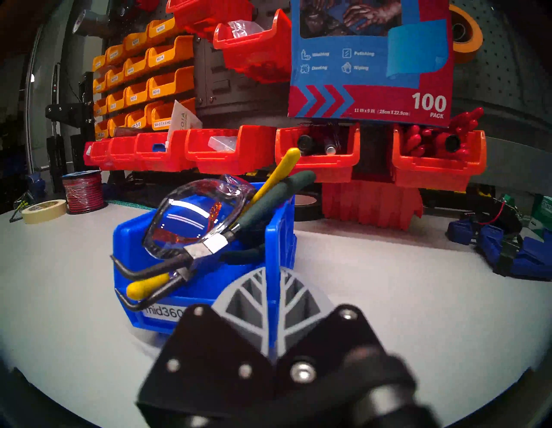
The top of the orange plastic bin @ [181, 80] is 301 mm above the table.
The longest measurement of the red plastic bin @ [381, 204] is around 153 mm.
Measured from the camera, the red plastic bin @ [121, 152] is 432 mm away.
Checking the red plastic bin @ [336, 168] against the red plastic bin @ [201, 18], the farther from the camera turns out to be the red plastic bin @ [201, 18].
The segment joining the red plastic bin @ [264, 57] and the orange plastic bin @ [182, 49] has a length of 280 mm.
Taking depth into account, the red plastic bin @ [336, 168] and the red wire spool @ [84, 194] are 515 mm apart.
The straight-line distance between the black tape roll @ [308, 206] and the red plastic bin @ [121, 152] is 424 mm.
